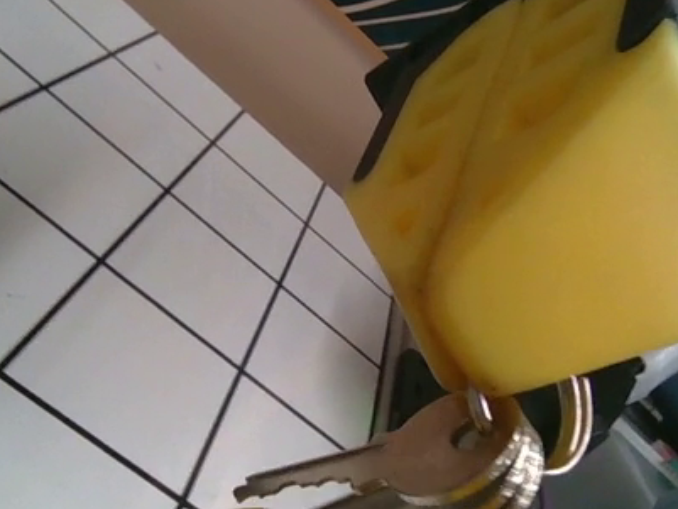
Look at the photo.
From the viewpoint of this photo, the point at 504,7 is 11.1 centimeters away.
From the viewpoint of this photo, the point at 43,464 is 26.6 centimeters away.
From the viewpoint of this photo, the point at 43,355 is 30.1 centimeters away.
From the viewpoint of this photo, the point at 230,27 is 65.3 centimeters away.
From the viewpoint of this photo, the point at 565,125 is 7.0 centimeters away.
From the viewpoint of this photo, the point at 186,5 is 64.9 centimeters away.
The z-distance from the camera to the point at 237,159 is 55.0 centimeters.
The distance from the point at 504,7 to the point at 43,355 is 26.4 centimeters.
